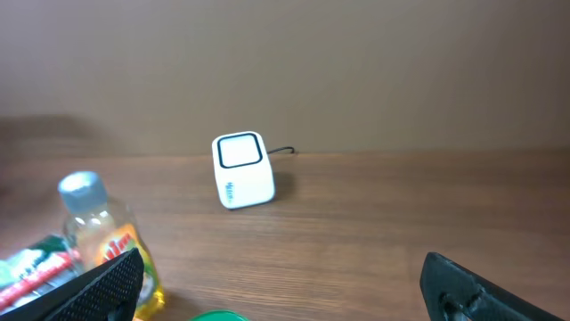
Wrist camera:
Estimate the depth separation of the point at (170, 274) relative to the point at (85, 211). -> Approximately 11.7 centimeters
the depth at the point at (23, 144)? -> Approximately 78.3 centimeters
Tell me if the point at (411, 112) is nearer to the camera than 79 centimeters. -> Yes
